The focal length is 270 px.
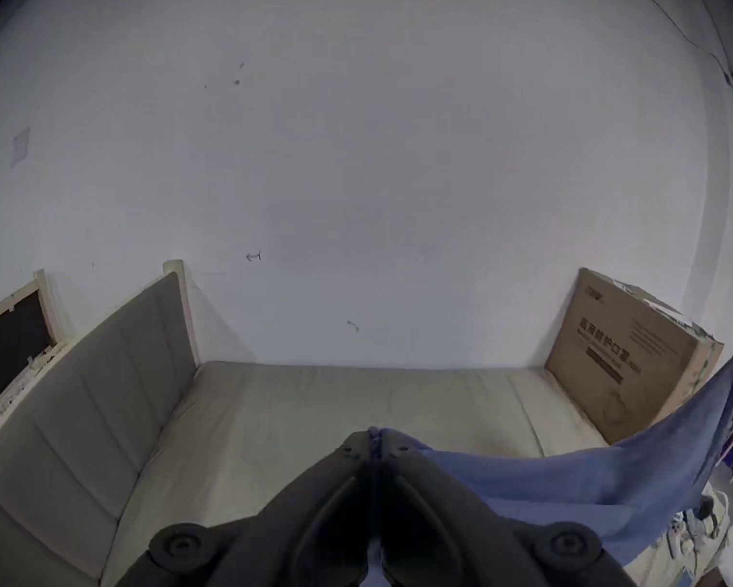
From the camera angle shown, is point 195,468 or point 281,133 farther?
point 281,133

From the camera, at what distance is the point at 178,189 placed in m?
0.70

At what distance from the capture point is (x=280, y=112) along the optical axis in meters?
0.66

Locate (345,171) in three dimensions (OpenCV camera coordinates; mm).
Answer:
(-60, -350, 741)

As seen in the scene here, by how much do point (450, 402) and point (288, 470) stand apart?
0.56 meters

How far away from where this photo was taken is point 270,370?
0.90 metres

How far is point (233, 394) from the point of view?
76.4 centimetres

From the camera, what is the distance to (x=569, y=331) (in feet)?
3.20

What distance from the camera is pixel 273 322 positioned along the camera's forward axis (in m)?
0.89

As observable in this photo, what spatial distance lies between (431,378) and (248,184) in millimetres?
891

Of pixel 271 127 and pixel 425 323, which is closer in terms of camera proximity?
pixel 271 127

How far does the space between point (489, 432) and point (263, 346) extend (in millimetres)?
812

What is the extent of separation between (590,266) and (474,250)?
599mm

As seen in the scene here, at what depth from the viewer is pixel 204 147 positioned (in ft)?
2.17

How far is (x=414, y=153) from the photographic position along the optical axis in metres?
0.73

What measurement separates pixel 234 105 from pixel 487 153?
2.527 ft

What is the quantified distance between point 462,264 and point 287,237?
0.56 metres

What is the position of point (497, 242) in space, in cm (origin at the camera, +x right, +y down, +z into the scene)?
(44.0, -18.0, 85.6)

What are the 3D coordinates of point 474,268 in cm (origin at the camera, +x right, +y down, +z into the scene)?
(36.3, -9.1, 88.5)

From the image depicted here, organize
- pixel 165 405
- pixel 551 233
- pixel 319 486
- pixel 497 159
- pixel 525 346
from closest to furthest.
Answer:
pixel 319 486, pixel 165 405, pixel 497 159, pixel 551 233, pixel 525 346

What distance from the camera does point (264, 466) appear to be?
54.6cm

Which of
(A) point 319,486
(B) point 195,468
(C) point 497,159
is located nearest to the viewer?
(A) point 319,486

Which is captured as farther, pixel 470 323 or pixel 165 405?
pixel 470 323
